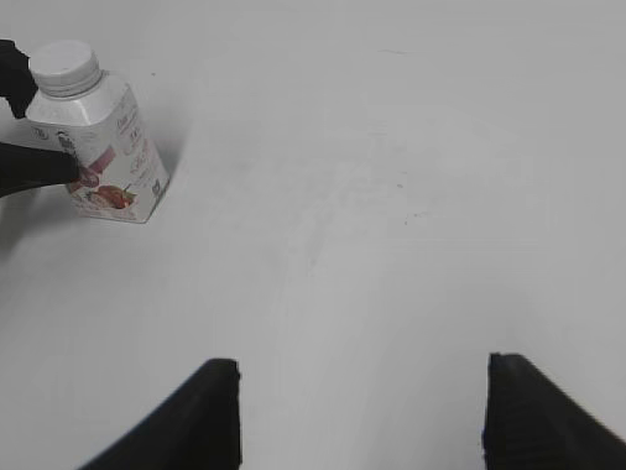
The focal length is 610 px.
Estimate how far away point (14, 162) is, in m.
0.399
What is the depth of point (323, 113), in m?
0.533
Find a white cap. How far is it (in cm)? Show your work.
Position in the image: (63, 67)
Endpoints: (34, 78), (96, 58)
Size in the image = √((96 - 34)² + (78 - 58)²) = 65 px
True size ≈ 3.9 cm
Distance = focal length · true size / size in the image = 610 · 3.9 / 65 = 36.6 cm
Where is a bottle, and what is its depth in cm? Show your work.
Position in the image: (83, 111)
Endpoints: (47, 46), (143, 222)
Size in the image = √((143 - 47)² + (222 - 46)²) = 200 px
True size ≈ 13.2 cm
Distance = focal length · true size / size in the image = 610 · 13.2 / 200 = 40.3 cm
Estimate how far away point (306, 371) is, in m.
0.383
